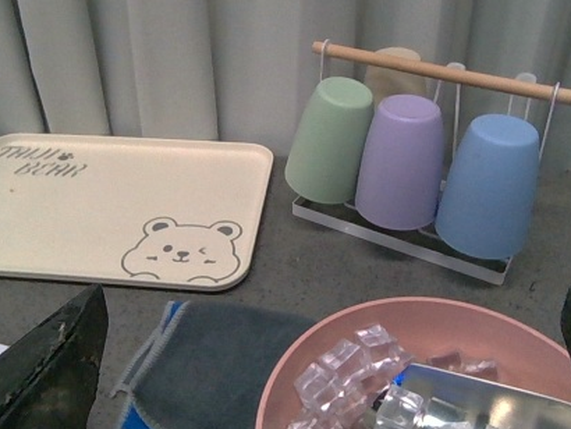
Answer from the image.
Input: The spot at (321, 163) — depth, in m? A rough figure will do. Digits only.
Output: 0.52
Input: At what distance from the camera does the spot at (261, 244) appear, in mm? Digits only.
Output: 577
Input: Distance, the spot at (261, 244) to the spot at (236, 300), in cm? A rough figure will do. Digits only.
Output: 8
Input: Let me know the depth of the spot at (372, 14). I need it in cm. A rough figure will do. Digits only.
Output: 64
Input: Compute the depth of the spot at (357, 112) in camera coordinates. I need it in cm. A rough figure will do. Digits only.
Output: 49
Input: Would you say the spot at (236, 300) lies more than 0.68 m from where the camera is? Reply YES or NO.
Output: NO
